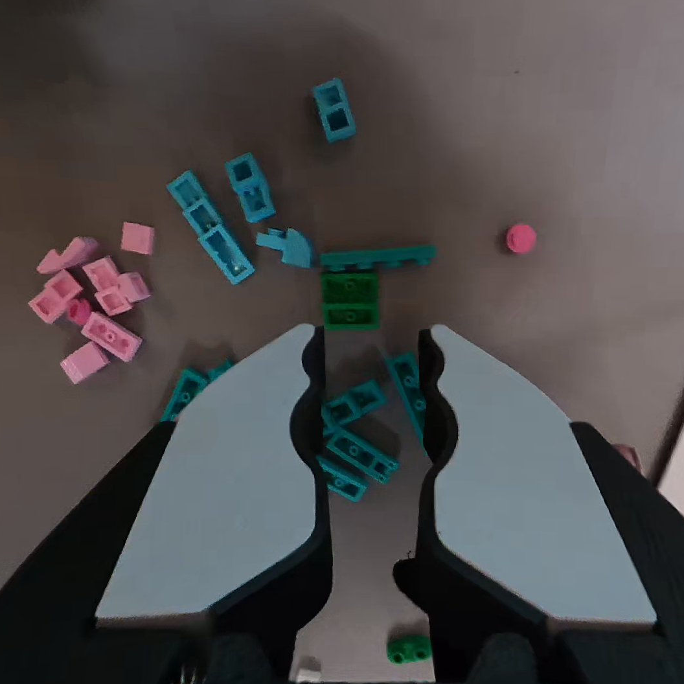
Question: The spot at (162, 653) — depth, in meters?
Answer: about 0.06 m

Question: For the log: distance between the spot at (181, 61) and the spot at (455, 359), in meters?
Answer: about 0.11 m

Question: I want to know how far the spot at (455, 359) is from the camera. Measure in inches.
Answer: about 4 in

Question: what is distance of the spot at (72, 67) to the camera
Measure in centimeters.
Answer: about 16 cm

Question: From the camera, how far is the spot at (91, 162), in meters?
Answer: about 0.16 m

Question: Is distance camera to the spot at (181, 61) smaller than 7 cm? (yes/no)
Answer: no

